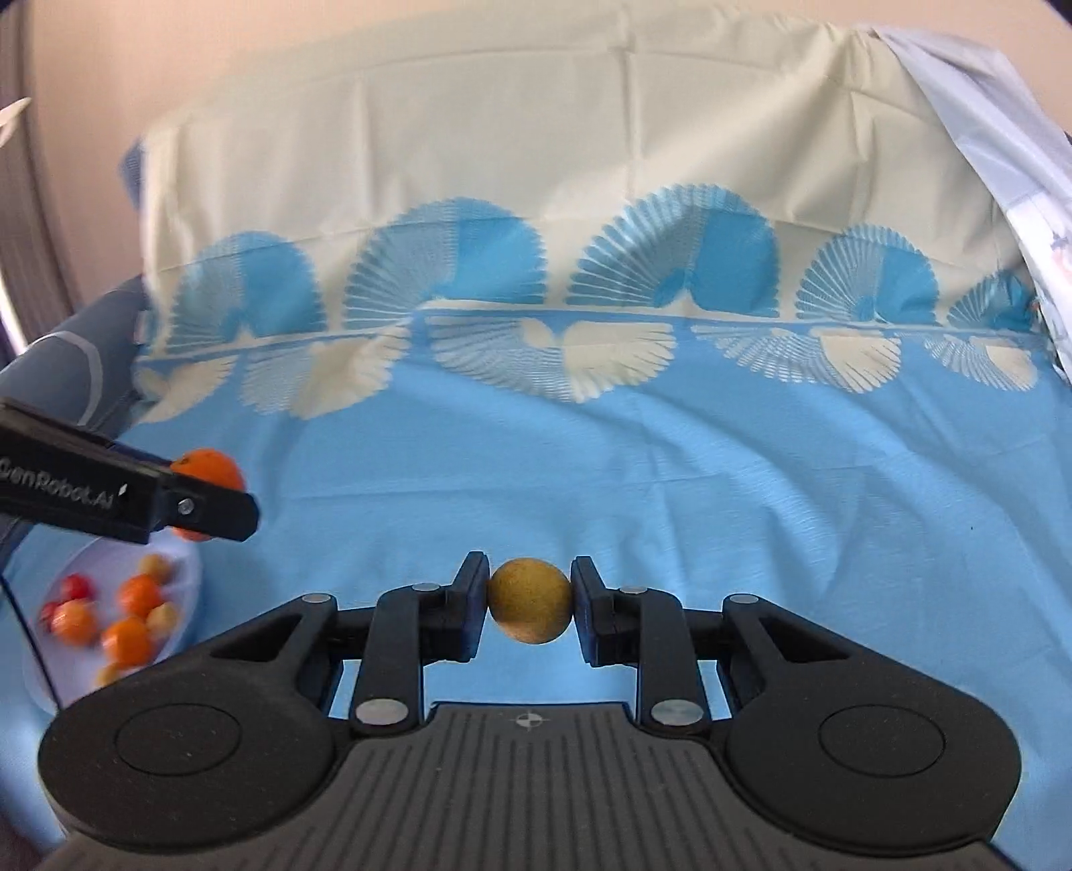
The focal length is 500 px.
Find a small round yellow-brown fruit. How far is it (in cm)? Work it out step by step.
Pixel: (528, 601)
Opposite edges: (530, 557), (530, 644)
Apparent span = 644 - 557 = 87 px
Actual span: about 2.2 cm
Depth = focal length * actual span / apparent span = 500 * 2.2 / 87 = 12.6 cm
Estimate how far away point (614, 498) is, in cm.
35.7
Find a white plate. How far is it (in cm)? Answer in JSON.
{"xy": [183, 570], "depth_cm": 30.7}
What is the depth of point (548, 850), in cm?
3.6
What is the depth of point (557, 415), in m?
0.439
